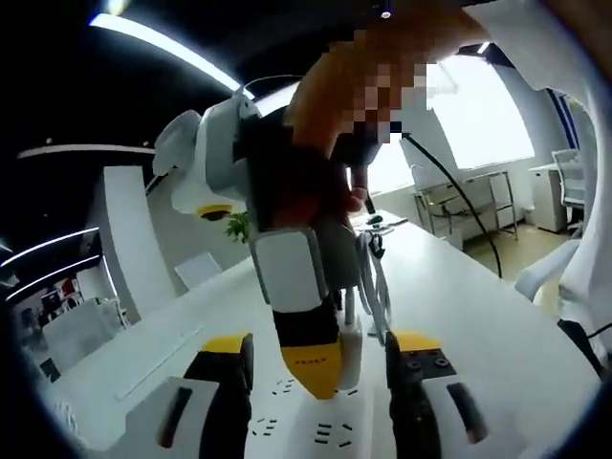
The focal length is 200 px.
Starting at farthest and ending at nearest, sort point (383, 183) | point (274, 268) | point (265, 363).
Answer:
1. point (383, 183)
2. point (265, 363)
3. point (274, 268)

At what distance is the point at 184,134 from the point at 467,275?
0.348 metres

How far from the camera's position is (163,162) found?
0.286ft

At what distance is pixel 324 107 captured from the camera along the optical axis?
0.077m

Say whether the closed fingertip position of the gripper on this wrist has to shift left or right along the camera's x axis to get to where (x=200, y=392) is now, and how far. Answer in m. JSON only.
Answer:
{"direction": "left", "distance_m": 0.036}

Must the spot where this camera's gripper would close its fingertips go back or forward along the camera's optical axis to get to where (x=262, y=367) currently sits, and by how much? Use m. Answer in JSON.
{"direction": "forward", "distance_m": 0.084}

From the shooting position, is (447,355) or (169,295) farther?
(169,295)

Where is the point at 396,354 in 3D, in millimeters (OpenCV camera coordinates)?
(38, 54, 81)

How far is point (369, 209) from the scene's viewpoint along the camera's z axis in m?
1.631

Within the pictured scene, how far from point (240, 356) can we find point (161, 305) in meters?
2.824

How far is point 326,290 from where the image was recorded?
75mm

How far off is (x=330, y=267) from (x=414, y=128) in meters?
2.443

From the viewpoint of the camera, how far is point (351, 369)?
97 mm

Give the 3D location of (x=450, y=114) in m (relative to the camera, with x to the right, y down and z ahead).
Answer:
(1.634, -1.553, 1.670)

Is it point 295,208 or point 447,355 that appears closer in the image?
point 295,208

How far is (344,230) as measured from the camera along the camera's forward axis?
0.087 metres

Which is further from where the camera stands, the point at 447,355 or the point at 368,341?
the point at 368,341

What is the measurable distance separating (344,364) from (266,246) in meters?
0.080

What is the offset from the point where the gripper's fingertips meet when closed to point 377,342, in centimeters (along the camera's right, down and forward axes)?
(6.9, 5.9, 6.9)

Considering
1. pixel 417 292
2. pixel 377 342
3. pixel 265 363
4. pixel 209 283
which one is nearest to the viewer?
pixel 377 342

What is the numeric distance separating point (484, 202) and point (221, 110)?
2.555 metres

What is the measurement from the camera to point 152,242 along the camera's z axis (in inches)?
81.84

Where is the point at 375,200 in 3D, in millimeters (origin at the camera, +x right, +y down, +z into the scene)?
(630, -446, 2060)

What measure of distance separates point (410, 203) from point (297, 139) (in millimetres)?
2205

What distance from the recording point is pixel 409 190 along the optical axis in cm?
197.0

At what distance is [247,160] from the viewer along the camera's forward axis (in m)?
0.070

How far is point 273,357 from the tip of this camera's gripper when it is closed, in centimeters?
15.0
